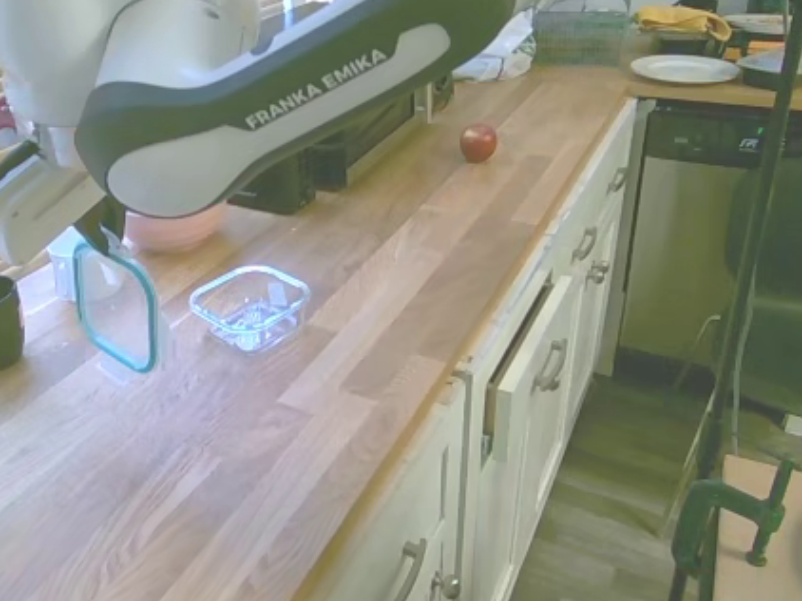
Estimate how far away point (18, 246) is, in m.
0.576
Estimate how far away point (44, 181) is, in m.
0.558
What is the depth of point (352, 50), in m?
0.373
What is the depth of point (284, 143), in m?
0.419
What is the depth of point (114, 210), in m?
0.681
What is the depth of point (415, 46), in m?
0.375
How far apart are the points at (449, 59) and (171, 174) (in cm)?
16.3
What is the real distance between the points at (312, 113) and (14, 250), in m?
0.294
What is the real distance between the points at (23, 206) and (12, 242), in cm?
3.4
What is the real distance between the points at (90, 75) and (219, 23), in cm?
9.8
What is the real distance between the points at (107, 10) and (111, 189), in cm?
11.5
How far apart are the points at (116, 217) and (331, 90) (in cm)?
35.8
